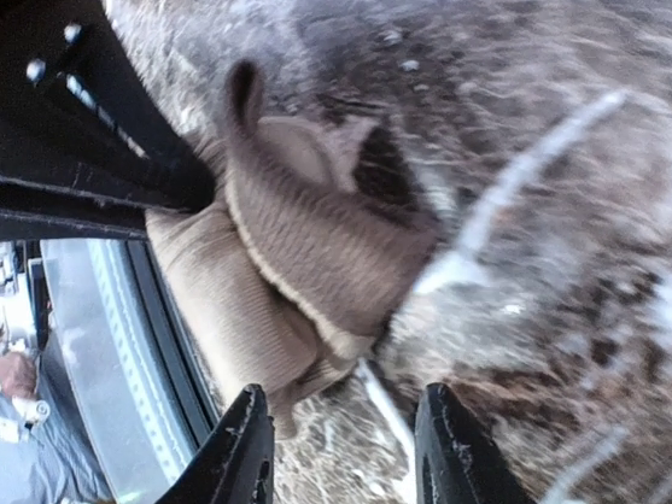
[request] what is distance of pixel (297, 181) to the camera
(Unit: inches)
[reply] 3.6 in
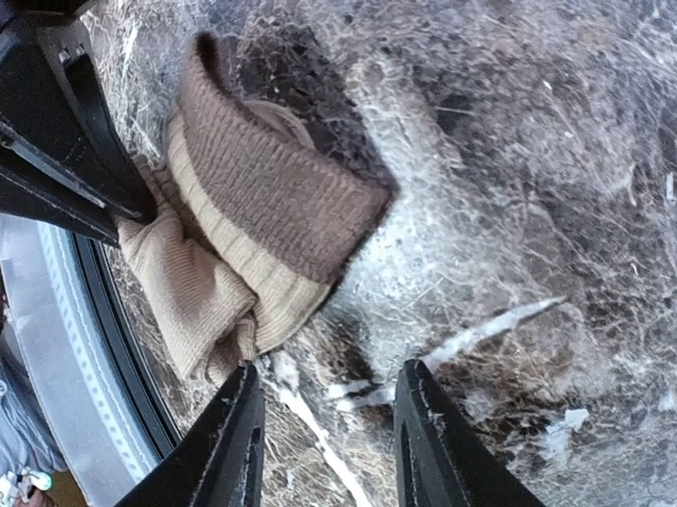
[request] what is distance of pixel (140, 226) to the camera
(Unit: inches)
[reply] 4.3 in
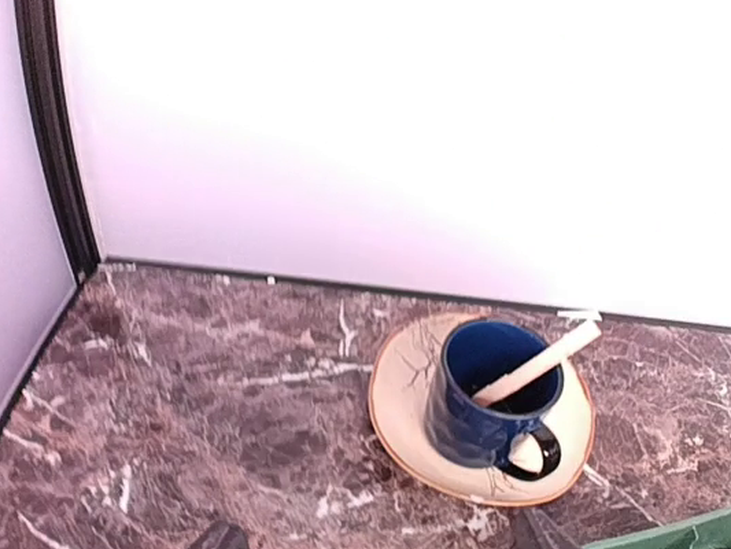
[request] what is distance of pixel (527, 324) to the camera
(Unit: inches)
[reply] 19.3 in
